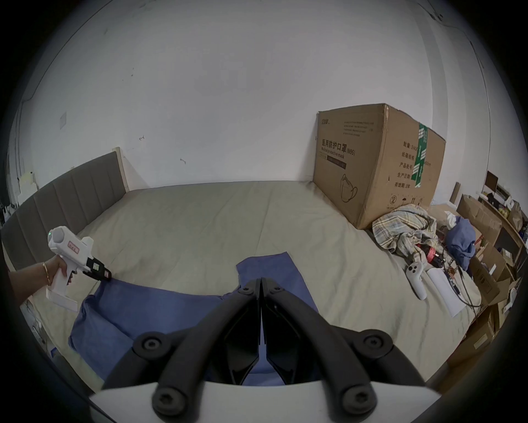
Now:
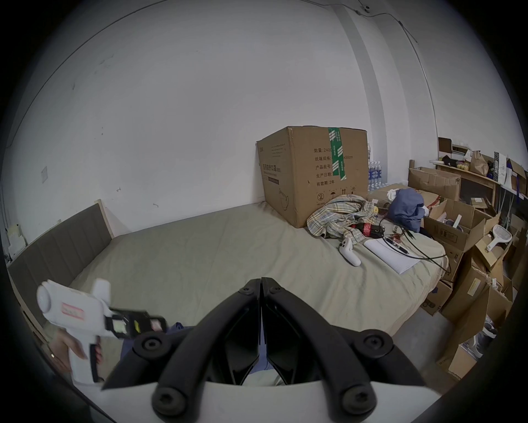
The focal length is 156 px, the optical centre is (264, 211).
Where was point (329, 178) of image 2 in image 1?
[406, 181]
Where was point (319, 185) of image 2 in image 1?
[397, 186]
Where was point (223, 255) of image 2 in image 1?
[268, 248]
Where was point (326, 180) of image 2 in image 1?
[404, 182]
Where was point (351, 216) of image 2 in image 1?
[418, 234]
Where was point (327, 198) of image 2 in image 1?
[397, 203]
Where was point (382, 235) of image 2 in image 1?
[441, 266]
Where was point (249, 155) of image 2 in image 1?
[307, 125]
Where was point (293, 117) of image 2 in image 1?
[363, 97]
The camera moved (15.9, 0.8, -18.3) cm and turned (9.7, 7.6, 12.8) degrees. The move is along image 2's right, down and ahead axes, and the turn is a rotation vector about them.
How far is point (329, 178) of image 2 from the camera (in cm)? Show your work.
Same point in image 1: (406, 181)
Lens distortion: too large to triangulate
Depth by eye ≈ 74.1 cm
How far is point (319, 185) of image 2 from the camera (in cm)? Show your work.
Same point in image 1: (397, 186)
Lens distortion: too large to triangulate
Depth by eye ≈ 73.7 cm
